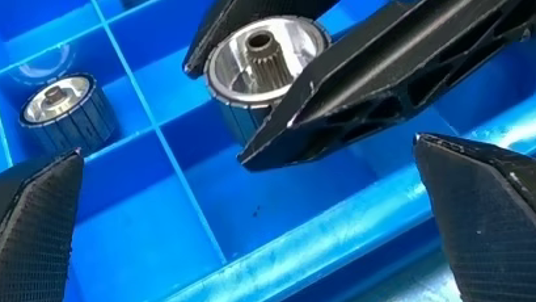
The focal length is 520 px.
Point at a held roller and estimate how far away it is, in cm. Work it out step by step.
Position in the image: (268, 68)
Opposite edges: (221, 106), (297, 18)
Size in pixels = √((297 - 221)² + (106 - 18)²) = 116 px
Actual size ≈ 3.7 cm
Depth = focal length · actual size / size in pixels = 520 · 3.7 / 116 = 16.6 cm
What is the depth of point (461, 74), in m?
0.13
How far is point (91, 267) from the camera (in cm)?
19.6
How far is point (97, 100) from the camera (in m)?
0.21
